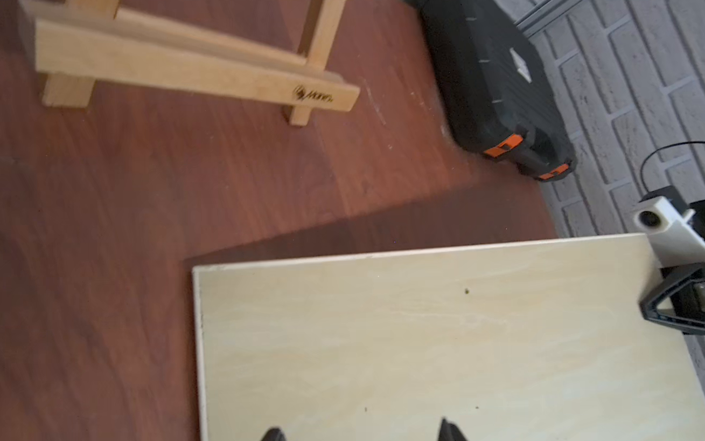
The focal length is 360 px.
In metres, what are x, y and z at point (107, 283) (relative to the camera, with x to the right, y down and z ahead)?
(-0.123, 0.030, 0.187)

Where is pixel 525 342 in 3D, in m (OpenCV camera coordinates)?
(0.134, 0.088, 0.271)

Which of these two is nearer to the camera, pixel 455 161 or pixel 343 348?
pixel 343 348

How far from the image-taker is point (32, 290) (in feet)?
0.55

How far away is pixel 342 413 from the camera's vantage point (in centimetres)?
20.6

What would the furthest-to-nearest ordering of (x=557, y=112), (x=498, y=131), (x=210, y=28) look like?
1. (x=557, y=112)
2. (x=498, y=131)
3. (x=210, y=28)

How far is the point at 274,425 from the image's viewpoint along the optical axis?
7.65 inches

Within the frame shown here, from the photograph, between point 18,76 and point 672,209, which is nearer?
point 18,76

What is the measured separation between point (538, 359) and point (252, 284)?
220 millimetres

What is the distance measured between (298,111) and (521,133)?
0.35 meters

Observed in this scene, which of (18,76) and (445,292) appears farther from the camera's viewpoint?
(445,292)

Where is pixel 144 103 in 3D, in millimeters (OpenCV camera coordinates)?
(-129, -68, 232)

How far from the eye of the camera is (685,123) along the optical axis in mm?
607

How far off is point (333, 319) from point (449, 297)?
0.290 ft

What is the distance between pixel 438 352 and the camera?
240mm

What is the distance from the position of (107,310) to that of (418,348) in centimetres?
17.7

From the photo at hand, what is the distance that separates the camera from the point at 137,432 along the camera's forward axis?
0.17 m

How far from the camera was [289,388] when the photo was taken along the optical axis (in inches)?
7.94

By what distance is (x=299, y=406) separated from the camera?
0.20 meters

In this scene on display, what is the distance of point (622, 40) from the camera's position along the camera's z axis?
0.67 m

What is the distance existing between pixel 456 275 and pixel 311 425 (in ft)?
0.45

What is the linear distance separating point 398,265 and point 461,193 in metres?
0.26

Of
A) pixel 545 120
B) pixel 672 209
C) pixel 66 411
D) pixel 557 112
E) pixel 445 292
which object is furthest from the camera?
pixel 557 112
